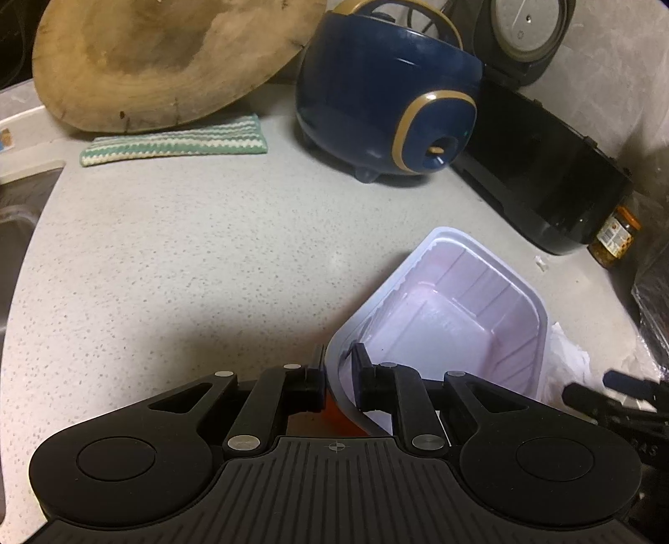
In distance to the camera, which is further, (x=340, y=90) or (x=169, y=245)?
(x=340, y=90)

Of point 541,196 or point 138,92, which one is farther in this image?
point 541,196

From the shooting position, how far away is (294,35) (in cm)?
28.2

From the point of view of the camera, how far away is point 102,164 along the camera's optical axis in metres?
0.265

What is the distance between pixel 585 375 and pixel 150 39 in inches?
24.03

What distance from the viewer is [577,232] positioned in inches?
12.73

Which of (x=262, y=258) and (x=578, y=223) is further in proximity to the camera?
(x=578, y=223)

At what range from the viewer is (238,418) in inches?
2.67

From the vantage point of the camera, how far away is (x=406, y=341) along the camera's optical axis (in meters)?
0.211

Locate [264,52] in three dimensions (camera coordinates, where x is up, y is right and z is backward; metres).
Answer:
(0.256, -0.079, -0.285)

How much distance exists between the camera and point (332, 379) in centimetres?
12.3

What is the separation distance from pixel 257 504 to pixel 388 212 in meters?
0.310

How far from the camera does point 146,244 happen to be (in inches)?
8.64

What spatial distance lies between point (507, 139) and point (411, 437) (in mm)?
424

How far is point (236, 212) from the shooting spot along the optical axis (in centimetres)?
26.8

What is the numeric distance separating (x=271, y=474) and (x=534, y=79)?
71.6 centimetres

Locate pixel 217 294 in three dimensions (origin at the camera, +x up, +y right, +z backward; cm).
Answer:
(-1.3, -8.2, -21.0)

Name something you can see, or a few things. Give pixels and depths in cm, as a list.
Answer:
- counter (189, 260): 22.1 cm
- tray (444, 309): 23.6 cm
